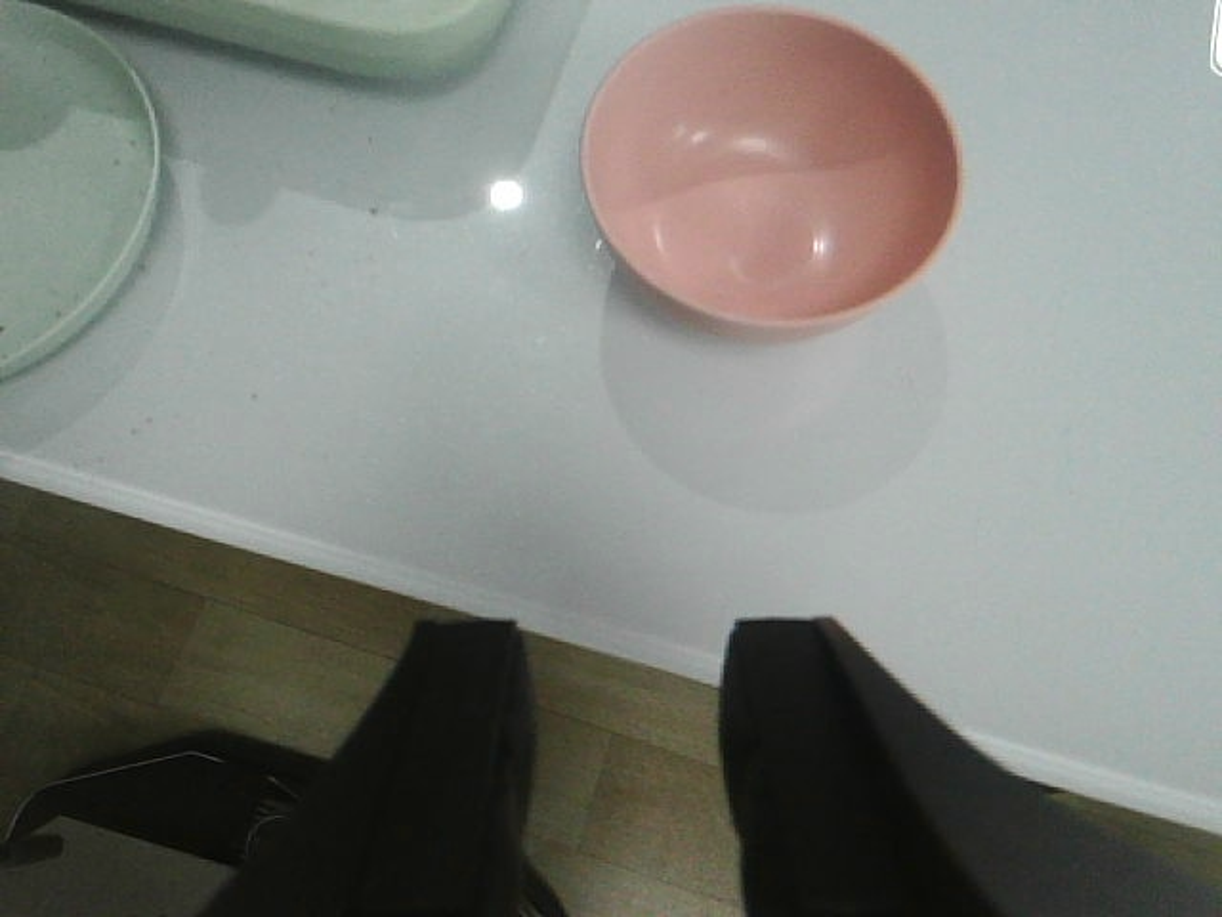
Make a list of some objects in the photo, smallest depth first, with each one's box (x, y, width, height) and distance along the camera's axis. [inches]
1. pink bowl: [580, 8, 379, 324]; 15.0 in
2. light green plate: [0, 0, 160, 378]; 15.3 in

